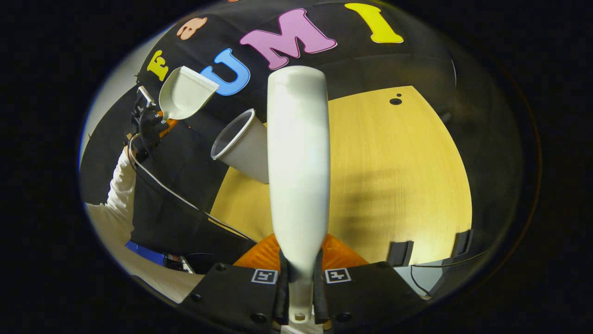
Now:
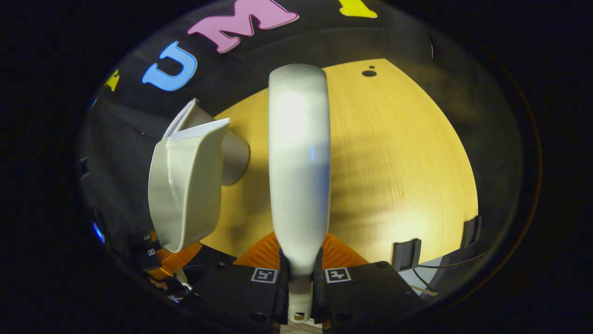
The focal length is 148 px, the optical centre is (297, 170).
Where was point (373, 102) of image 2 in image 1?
[394, 129]
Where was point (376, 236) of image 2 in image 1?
[375, 237]
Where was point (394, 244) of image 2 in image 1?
[391, 243]
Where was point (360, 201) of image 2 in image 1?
[370, 205]
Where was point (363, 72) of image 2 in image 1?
[390, 100]
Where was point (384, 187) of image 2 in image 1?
[390, 197]
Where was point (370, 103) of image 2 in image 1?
[392, 129]
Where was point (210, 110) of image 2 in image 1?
[256, 119]
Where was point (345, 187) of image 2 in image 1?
[358, 197]
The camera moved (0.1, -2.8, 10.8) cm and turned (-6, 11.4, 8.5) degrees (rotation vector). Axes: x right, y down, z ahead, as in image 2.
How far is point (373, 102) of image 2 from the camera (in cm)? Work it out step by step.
Match in image 1: (394, 129)
Lens distortion: too large to triangulate
Estimated depth ≈ 34.6 cm
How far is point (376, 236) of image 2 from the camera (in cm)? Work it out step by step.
Match in image 1: (375, 237)
Lens distortion: too large to triangulate
Estimated depth ≈ 23.4 cm
